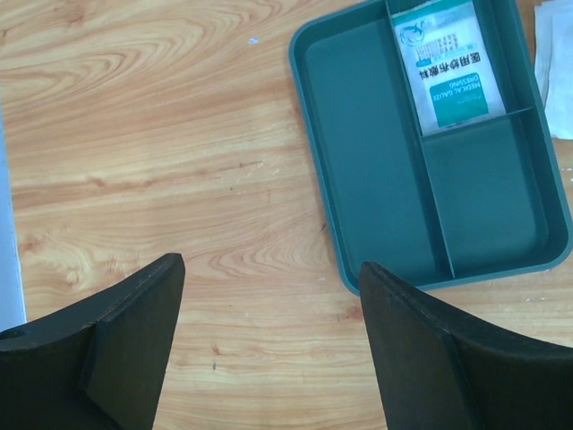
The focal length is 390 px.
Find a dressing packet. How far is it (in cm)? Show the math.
Position in the image: (440, 40)
Opposite edges: (408, 74), (486, 52)
Size in pixels = √((486 - 408)² + (74 - 52)²) = 81 px
True size ≈ 5.7 cm
Depth = focal length · true size / size in pixels = 390 · 5.7 / 81 = 27.4 cm
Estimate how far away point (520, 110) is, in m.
0.259
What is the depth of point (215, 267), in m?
0.348
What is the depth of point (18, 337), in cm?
7.1
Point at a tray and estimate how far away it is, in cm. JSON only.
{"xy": [445, 203], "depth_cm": 29.5}
